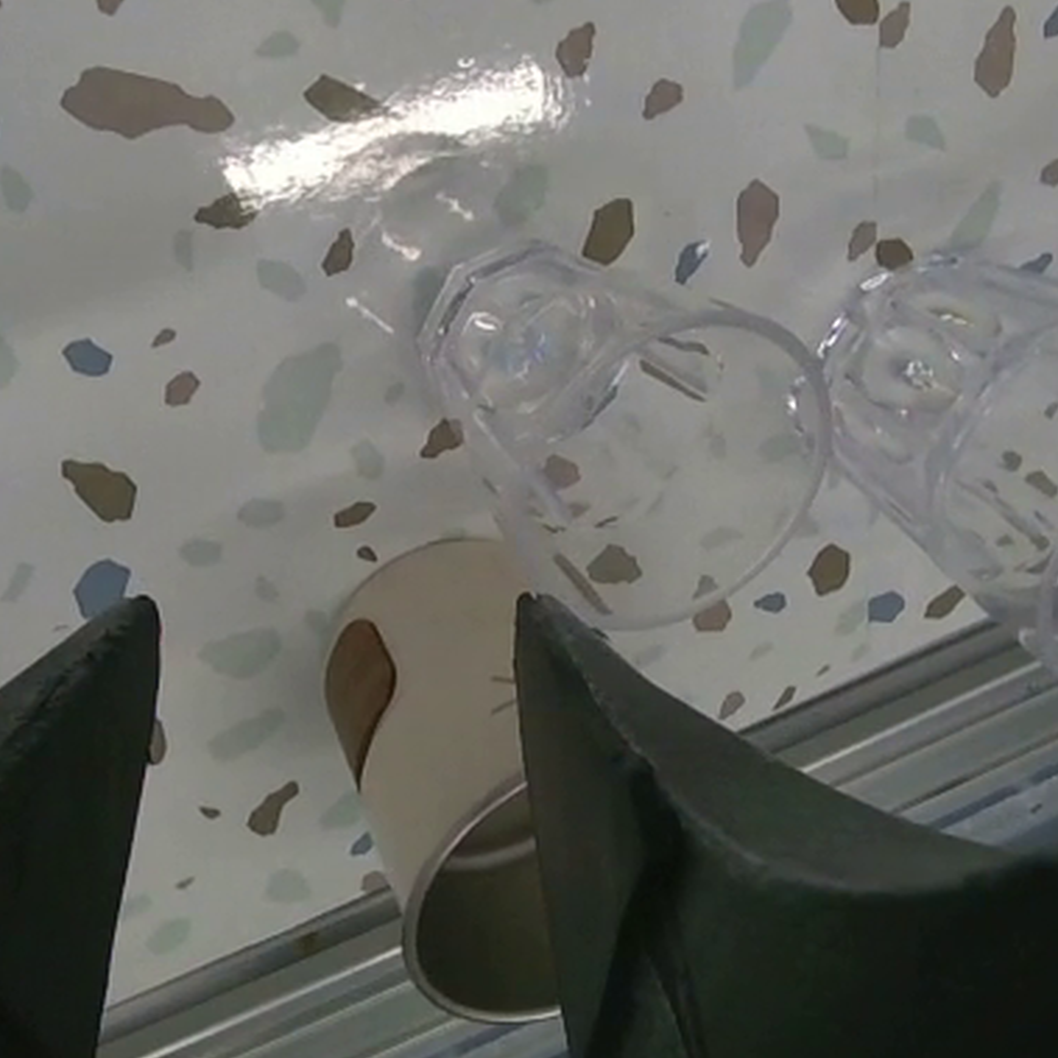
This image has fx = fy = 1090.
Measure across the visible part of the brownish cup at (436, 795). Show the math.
True size ≈ 10.2 cm
Edge pixels: (414, 548), (456, 1015)
Size in pixels = √((456 - 414)² + (1015 - 548)²) = 469 px
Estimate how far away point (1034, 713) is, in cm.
39.3
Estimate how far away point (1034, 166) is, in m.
0.280
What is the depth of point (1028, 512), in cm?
22.0
